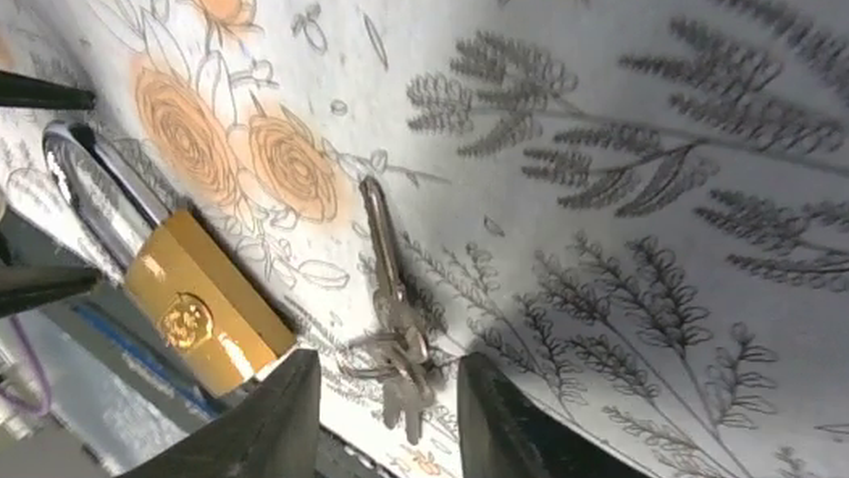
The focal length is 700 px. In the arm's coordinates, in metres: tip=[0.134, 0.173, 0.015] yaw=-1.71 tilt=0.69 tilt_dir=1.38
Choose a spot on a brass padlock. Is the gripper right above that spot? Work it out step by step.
Brass padlock: pixel (204, 306)
Where the gripper would land: (418, 335)
Offset right in the picture ≈ -0.076 m
Offset up in the picture ≈ -0.040 m, after correcting for the viewing angle (in raw pixels, the point is above the landing spot)
Picture right, in the arm's axes = (cos(yaw), sin(yaw)) = (cos(-1.71), sin(-1.71)) = (-0.139, -0.990)
Picture up, in the arm's axes = (-sin(yaw), cos(yaw)) = (0.990, -0.139)
Move = offset right × picture right + offset up × picture up = -0.076 × (-0.139, -0.990) + (-0.040) × (0.990, -0.139) = (-0.029, 0.081) m
Goal = tip + move = (0.134, 0.173) + (-0.029, 0.081) = (0.105, 0.254) m
Distance to move = √((-0.029)² + 0.081²) = 0.086 m
Lined up (within 0.02 m)? 0.086 ≥ 0.02, so no
